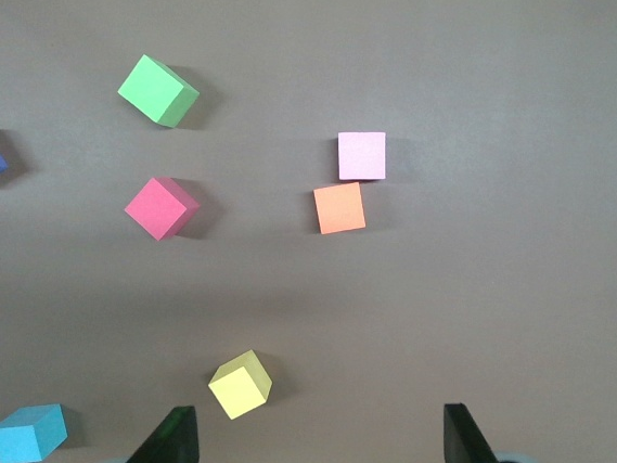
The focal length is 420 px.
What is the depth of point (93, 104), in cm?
58.1
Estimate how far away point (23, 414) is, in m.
0.639
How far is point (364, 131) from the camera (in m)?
0.591
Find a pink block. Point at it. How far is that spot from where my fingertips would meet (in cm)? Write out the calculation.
Where the fingertips would meet: at (321, 410), depth ≈ 16.4 cm
Pink block: at (163, 207), depth ≈ 55.0 cm
Ahead = object depth − fingertip depth = 55.0 − 16.4 = 38.6 cm
Right of the fingertips ≈ -23.4 cm
Down from the fingertips ≈ -12.5 cm
Straight-line distance = √(ahead² + right² + down²) = √(38.6² + (-23.4)² + (-12.5)²) = 46.8 cm
